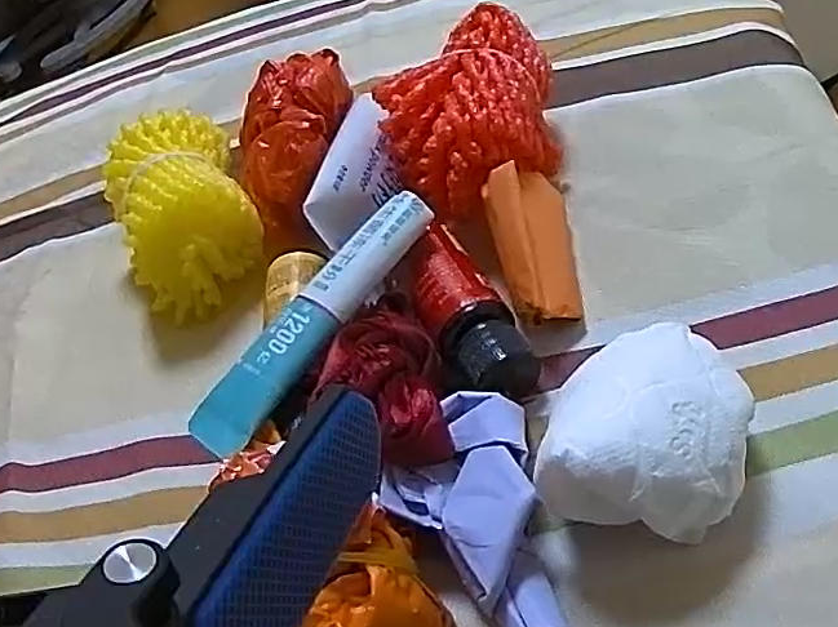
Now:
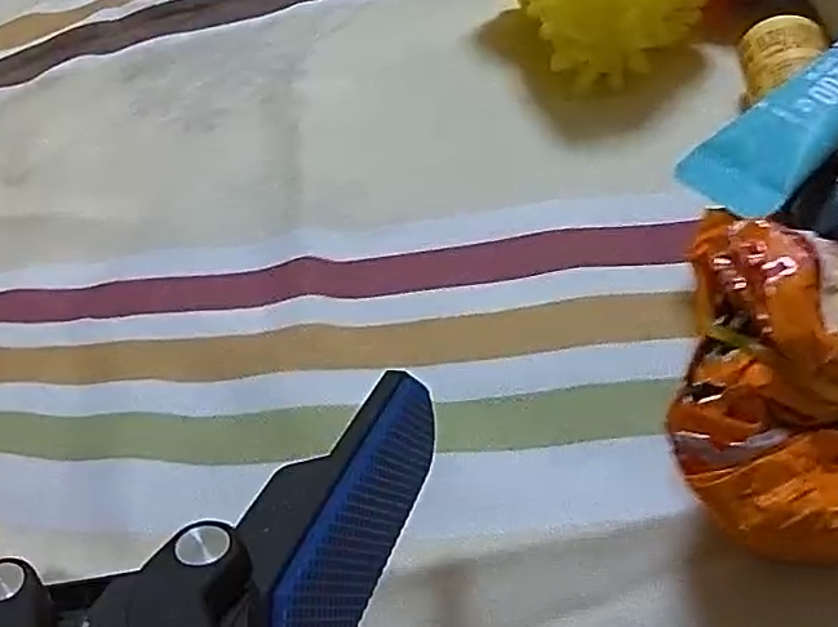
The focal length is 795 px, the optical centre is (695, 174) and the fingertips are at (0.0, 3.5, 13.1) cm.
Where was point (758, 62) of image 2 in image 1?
[271, 297]
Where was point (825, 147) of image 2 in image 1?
[282, 386]
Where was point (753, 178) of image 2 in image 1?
[228, 425]
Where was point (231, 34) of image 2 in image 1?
out of view
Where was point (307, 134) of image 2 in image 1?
[19, 367]
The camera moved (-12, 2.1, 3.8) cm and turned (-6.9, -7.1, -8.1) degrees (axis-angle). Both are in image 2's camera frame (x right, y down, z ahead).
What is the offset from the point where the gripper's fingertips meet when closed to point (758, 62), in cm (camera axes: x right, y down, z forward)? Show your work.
In image 1: (271, 297)
Lens distortion: too large to triangulate
Estimated depth ≈ 19.4 cm
Right of the camera = (x - centre x) * depth / focal length = (758 - 695) * 19.4 / 795 = 1.5 cm
Down from the camera = (y - centre y) * depth / focal length = (62 - 174) * 19.4 / 795 = -2.7 cm
From the fingertips = (right, down, depth) - fingertips = (1.5, -2.7, 19.4) - (0.0, 3.5, 13.1) = (1.5, -6.2, 6.3) cm
Would closing now pinch that exact spot? no
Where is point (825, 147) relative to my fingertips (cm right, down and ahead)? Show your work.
In image 1: (282, 386)
Lens distortion: too large to triangulate
Estimated depth ≈ 16.0 cm
Right of the camera = (x - centre x) * depth / focal length = (825 - 695) * 16.0 / 795 = 2.6 cm
Down from the camera = (y - centre y) * depth / focal length = (147 - 174) * 16.0 / 795 = -0.5 cm
From the fingertips = (right, down, depth) - fingertips = (2.6, -0.5, 16.0) - (0.0, 3.5, 13.1) = (2.6, -4.0, 2.9) cm
Would closing now pinch that exact spot? no
